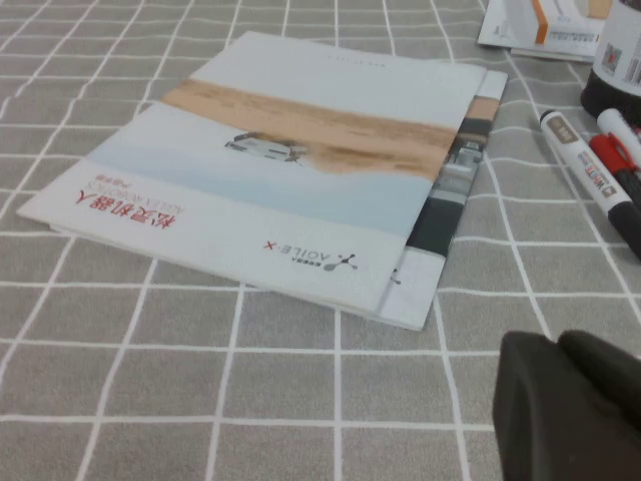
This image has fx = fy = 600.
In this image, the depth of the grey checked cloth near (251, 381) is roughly 269 mm.
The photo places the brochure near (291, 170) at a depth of 392 mm.
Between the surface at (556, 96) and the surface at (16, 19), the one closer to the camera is the surface at (556, 96).
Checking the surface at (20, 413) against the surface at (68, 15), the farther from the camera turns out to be the surface at (68, 15).
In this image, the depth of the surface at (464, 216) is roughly 357 mm.
